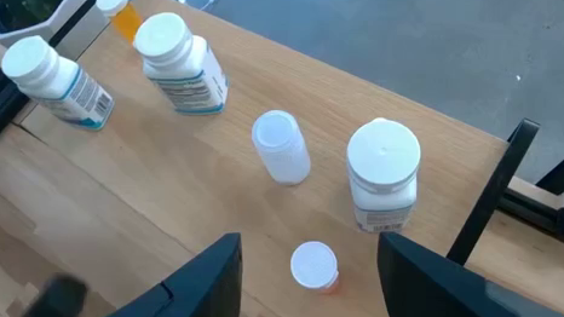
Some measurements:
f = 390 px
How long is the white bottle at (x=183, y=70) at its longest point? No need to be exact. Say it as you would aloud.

Nine centimetres

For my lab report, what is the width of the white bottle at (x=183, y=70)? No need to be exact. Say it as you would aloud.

Five centimetres

